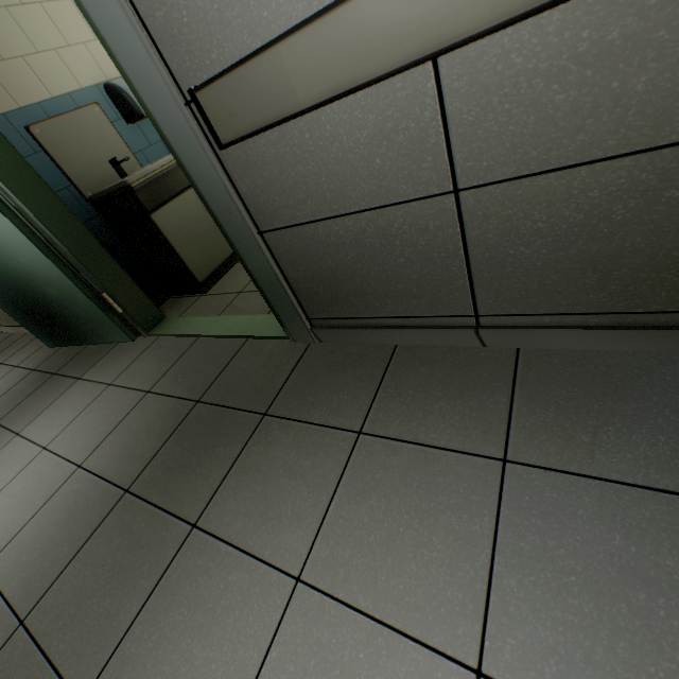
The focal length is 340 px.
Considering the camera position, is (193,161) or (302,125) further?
(193,161)

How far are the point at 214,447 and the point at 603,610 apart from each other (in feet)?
4.56

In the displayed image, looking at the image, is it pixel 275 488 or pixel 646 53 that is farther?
pixel 275 488

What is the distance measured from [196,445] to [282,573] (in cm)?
78

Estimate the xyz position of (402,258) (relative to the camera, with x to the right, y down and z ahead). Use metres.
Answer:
(0.23, -0.30, 1.25)

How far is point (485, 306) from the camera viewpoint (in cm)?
125

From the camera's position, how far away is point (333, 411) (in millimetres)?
1425

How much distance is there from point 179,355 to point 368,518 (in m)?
1.77

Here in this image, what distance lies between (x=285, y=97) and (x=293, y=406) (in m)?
1.15

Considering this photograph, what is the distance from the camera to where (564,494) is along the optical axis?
90 centimetres

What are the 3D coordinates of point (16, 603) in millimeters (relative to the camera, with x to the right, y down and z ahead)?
(-1253, 1022, 1316)

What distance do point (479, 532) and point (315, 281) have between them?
1102mm

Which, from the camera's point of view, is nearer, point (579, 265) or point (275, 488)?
point (579, 265)

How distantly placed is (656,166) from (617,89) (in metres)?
0.20

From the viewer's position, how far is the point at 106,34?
3.51 ft

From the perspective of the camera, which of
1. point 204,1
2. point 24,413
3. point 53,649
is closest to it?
point 204,1

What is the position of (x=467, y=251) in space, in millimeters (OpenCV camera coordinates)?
(426, -292, 1131)

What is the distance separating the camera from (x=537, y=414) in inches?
42.9

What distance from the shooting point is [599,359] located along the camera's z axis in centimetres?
115

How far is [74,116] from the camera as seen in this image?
257 cm

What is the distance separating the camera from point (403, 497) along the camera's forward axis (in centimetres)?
106

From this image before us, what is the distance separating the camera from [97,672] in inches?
40.2

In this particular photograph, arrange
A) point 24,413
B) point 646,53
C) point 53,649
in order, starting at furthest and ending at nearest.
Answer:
1. point 24,413
2. point 53,649
3. point 646,53
